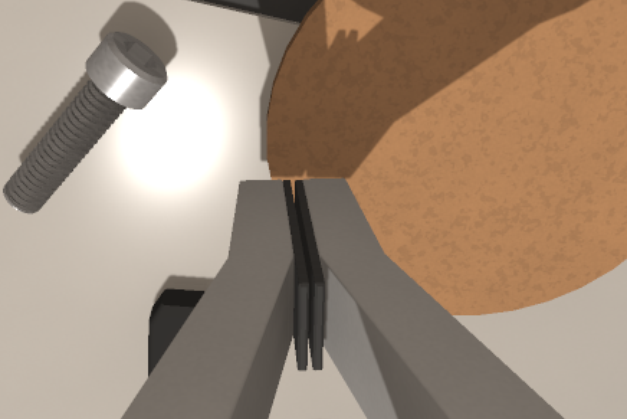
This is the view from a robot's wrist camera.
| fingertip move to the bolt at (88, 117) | left: 0.042 m / up: 0.018 m / forward: 0.010 m |
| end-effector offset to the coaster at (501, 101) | right: 0.046 m / up: 0.020 m / forward: 0.014 m |
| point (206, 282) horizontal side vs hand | left |
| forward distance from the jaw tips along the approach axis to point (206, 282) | 0.023 m |
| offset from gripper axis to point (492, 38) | right: 0.042 m / up: 0.034 m |
